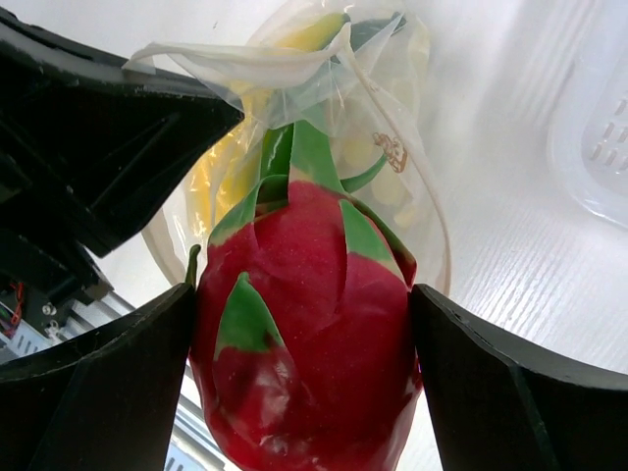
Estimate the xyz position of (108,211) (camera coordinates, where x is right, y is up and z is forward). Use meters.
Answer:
(-0.075, 0.010, 0.140)

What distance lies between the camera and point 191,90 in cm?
14.6

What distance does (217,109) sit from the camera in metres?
0.156

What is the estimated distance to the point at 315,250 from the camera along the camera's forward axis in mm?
122

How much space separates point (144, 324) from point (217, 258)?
0.032 metres

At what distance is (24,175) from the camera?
0.314ft

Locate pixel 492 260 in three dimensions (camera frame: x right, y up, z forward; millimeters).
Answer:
(133, -16, 285)

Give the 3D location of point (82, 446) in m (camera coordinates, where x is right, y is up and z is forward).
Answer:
(-0.044, -0.040, 0.072)

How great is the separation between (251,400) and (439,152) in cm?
24.1

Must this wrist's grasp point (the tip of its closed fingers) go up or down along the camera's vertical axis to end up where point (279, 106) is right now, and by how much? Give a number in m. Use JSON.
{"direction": "up", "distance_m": 0.077}

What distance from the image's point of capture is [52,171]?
0.108 m

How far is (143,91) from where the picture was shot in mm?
125

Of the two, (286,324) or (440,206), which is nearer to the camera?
(286,324)

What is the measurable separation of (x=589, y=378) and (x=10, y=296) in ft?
1.697

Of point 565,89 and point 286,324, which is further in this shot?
point 565,89

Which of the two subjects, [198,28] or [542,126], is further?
[198,28]

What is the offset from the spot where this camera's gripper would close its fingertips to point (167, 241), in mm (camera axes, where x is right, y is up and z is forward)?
(-134, 17, 212)

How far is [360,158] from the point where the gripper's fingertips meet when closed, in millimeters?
80

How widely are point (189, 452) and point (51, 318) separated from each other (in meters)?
0.202

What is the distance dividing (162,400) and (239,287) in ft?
0.129

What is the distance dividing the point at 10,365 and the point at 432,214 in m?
0.271

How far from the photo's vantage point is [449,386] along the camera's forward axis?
10.7 centimetres

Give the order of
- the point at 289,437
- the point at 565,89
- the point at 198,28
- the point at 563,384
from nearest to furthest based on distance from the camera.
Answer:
the point at 563,384 → the point at 289,437 → the point at 565,89 → the point at 198,28

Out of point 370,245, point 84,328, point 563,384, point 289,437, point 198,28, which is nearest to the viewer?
point 563,384

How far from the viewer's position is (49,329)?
0.399 m

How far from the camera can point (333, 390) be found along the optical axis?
0.111 m

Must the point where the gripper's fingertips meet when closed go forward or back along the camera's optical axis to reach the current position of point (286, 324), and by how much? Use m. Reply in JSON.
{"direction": "back", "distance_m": 0.038}
